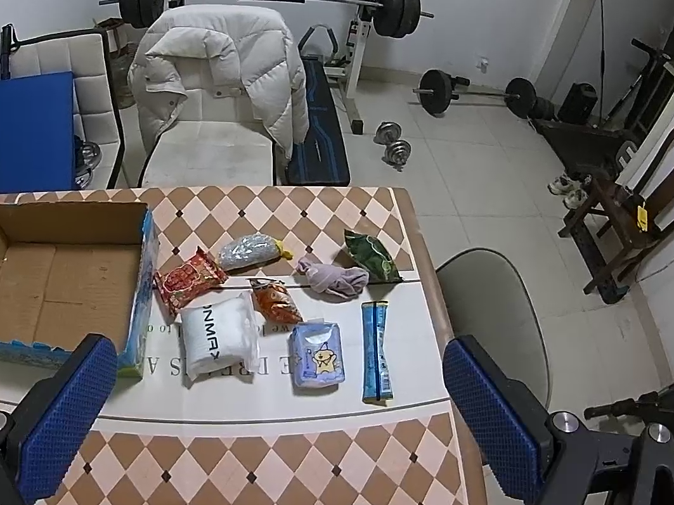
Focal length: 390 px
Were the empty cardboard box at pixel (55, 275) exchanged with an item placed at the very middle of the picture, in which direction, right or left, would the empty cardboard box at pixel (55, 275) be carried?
right
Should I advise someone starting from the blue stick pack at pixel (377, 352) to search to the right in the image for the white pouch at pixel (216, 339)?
no
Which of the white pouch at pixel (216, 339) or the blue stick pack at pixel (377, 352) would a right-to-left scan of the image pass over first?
the blue stick pack
